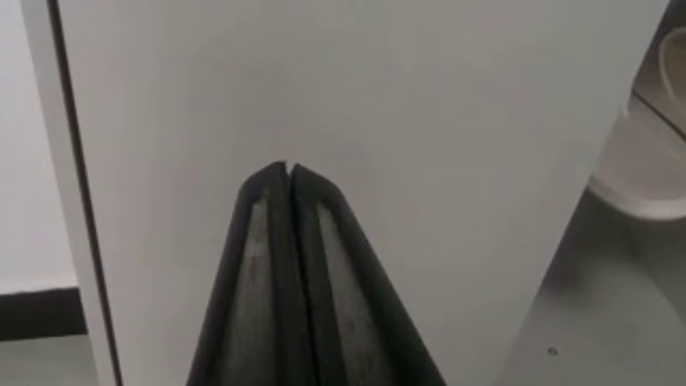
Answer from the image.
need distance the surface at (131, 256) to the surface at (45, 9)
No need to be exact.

10 cm

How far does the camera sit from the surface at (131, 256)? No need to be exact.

25 cm

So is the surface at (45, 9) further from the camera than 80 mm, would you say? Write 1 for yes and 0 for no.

1

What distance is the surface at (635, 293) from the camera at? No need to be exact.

65 cm

